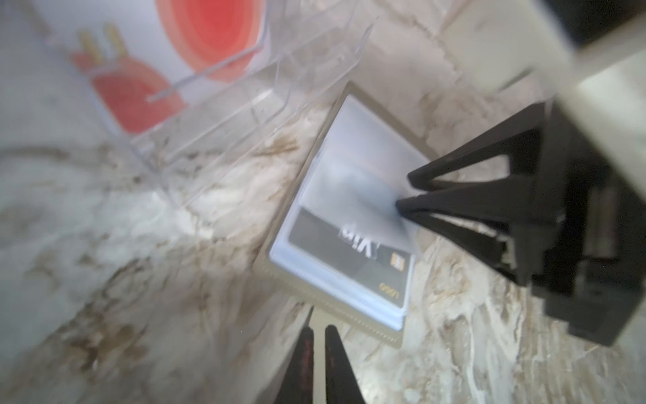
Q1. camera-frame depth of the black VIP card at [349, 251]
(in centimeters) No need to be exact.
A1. 14 centimeters.

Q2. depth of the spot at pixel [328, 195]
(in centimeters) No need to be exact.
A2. 15 centimeters.

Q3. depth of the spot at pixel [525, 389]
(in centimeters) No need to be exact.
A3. 18 centimeters.

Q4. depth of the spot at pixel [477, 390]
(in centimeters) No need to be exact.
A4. 16 centimeters.

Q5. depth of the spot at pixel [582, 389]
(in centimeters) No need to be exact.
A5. 21 centimeters.

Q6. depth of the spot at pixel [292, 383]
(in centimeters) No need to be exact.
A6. 7 centimeters.

